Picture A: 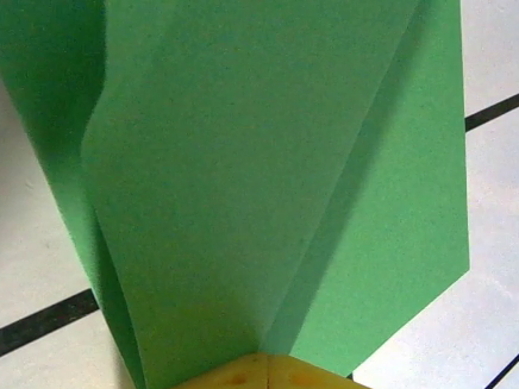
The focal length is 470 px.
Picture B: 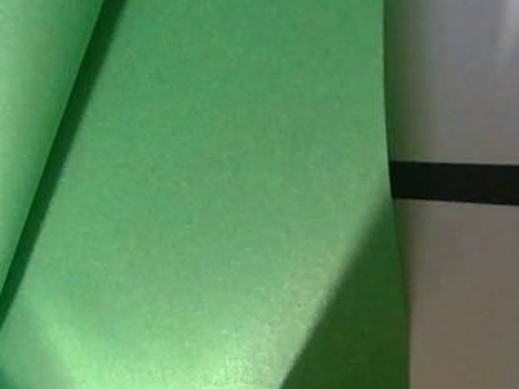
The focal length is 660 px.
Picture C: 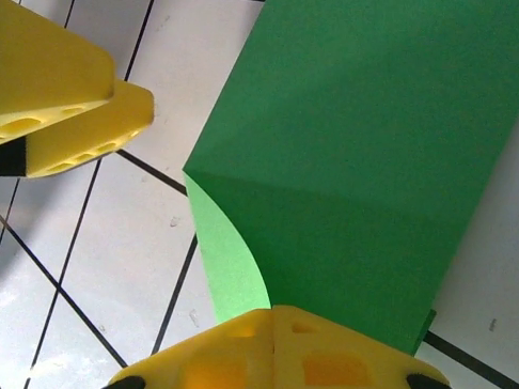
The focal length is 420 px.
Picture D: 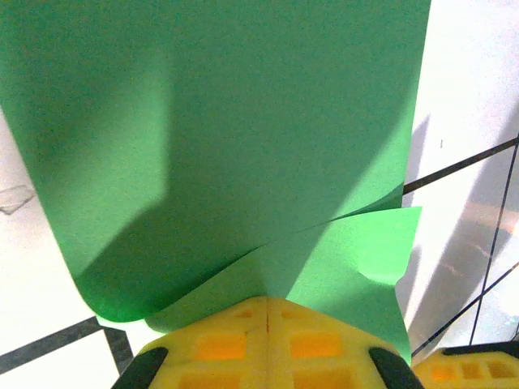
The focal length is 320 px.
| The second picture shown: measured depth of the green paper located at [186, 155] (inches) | 3.4 |
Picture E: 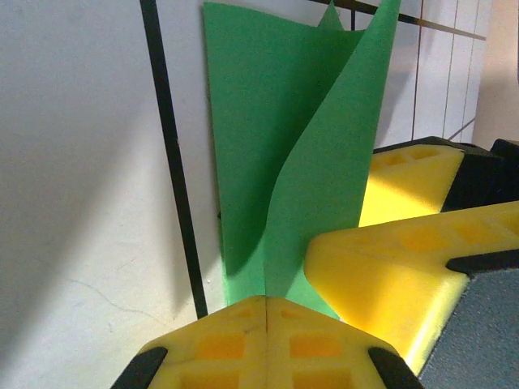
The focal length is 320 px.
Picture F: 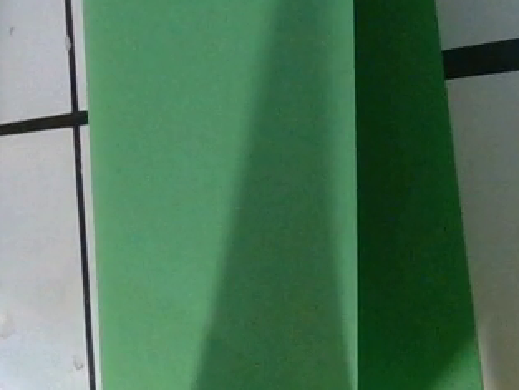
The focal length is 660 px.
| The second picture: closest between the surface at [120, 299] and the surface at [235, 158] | surface at [235, 158] |
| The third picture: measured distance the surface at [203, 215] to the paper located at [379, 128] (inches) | 2.7 |
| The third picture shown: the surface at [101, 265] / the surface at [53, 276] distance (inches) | 2.2 |
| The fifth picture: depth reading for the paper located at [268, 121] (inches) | 3.8 |
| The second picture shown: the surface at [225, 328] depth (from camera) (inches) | 3.6 |
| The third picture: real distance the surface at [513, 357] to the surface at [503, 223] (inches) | 1.5 |
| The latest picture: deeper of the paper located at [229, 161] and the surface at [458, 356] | paper located at [229, 161] |
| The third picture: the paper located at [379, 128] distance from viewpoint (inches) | 5.5 |
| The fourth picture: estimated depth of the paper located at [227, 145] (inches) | 2.8 |
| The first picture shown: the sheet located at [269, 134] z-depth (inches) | 3.3 |
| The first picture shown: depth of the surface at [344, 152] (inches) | 3.8 |
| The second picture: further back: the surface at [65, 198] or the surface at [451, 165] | surface at [65, 198] |
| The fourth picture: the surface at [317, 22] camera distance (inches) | 3.0 |
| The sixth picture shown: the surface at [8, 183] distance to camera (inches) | 8.5 |
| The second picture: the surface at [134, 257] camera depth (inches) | 3.9 |
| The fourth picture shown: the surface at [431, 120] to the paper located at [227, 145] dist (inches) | 3.3 |
